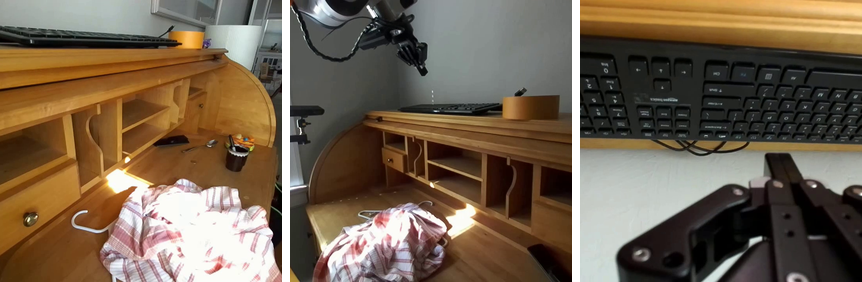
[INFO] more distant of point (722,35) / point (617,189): point (617,189)
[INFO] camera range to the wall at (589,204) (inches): 15.9
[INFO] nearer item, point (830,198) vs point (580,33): point (830,198)
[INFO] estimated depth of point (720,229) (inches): 4.7
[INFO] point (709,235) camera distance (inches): 4.1
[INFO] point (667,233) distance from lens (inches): 3.7
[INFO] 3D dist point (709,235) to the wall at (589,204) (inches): 14.0
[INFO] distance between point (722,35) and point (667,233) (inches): 7.4
